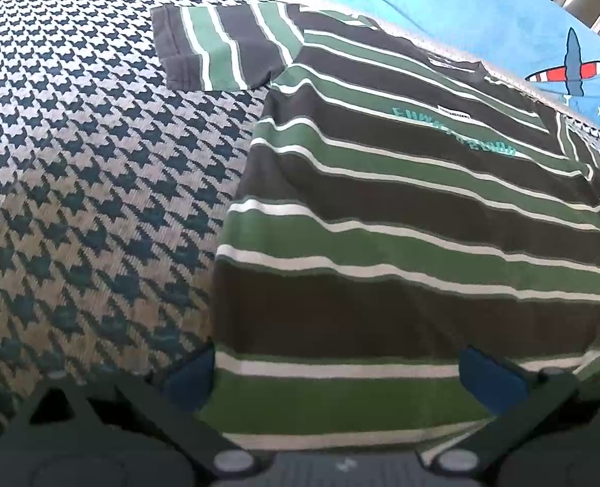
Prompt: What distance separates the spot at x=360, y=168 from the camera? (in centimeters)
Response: Roughly 25 cm.

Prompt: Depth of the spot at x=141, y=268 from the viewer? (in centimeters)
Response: The spot at x=141, y=268 sits about 17 cm away.

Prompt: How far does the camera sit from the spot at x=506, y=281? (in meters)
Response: About 0.22 m.

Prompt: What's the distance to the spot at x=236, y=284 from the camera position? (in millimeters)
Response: The camera is 171 mm from the spot at x=236, y=284.

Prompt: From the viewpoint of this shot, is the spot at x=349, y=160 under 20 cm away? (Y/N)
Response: N

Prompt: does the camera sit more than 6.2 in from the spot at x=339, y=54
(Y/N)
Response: Y

